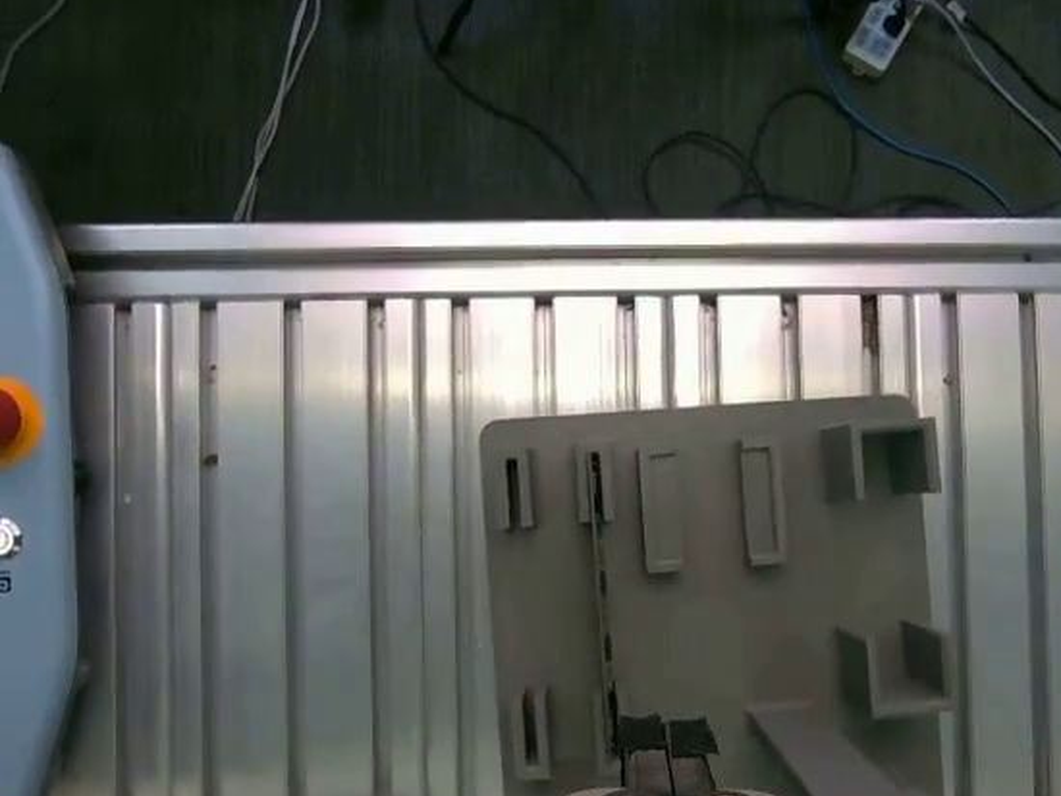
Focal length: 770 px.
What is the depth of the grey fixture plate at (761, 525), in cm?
36.2
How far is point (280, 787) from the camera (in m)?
0.354
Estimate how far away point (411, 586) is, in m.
0.361
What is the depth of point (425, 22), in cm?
120.1
